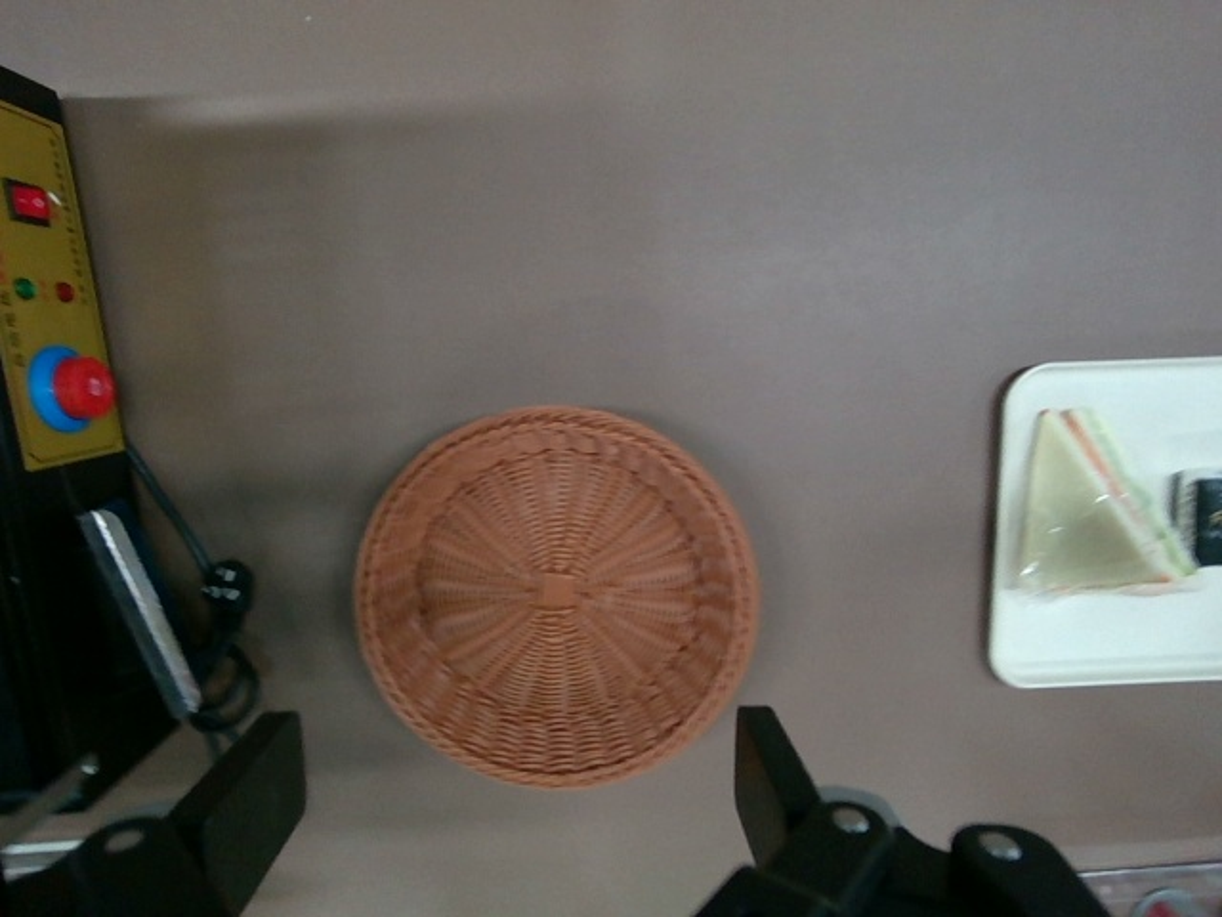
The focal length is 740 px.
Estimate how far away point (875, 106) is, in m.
0.536
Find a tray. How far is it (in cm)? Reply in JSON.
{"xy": [1051, 640], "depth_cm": 60.7}
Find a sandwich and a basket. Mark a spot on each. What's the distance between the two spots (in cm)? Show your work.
Sandwich: at (1096, 533), depth ≈ 58.9 cm
Basket: at (558, 583), depth ≈ 58.4 cm
Difference across the image ≈ 43.2 cm
Depth difference = 58.9 - 58.4 = 0.5 cm
Distance = √(difference across the image² + depth difference²) = √(43.2² + 0.5²) = 43.2 cm
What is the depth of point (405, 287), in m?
0.553
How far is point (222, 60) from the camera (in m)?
0.526
